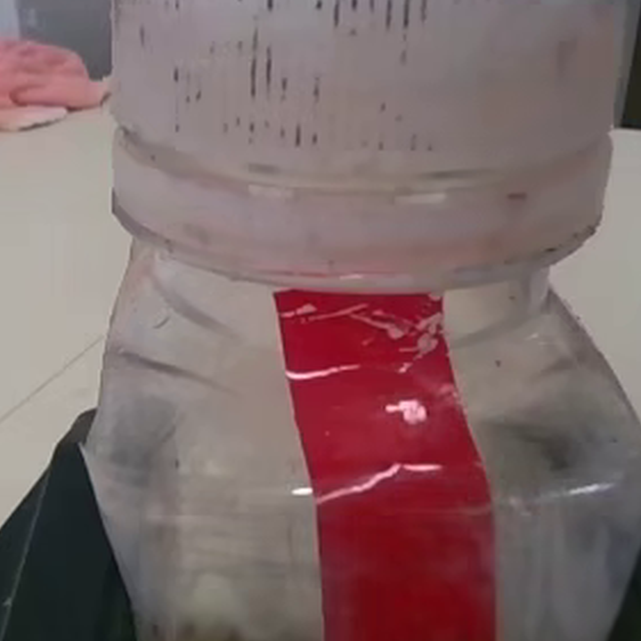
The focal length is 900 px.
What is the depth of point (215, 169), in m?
0.060
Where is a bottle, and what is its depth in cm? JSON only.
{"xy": [372, 464], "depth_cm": 5.9}
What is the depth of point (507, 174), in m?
0.059
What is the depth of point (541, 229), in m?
0.061
